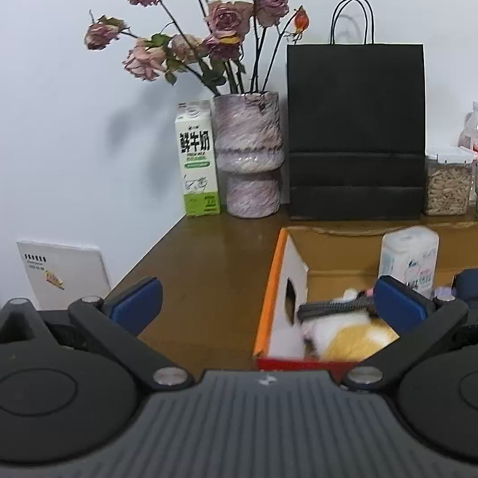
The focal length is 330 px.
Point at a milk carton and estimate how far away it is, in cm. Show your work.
Location: (198, 159)
Edges: (178, 160), (215, 157)
Size in pixels = √((215 − 178)² + (160 − 157)²) = 37 px
Real size ≈ 7.6 cm
Distance = focal length × real size / size in pixels = 330 × 7.6 / 37 = 67.8 cm
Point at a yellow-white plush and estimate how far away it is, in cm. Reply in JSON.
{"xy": [356, 338], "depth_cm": 23.8}
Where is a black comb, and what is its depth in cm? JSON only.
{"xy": [334, 306], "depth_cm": 28.4}
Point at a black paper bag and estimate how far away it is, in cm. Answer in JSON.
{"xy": [356, 130], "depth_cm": 58.5}
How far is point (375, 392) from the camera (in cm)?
5.6
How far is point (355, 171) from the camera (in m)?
0.604
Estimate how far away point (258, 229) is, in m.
0.611
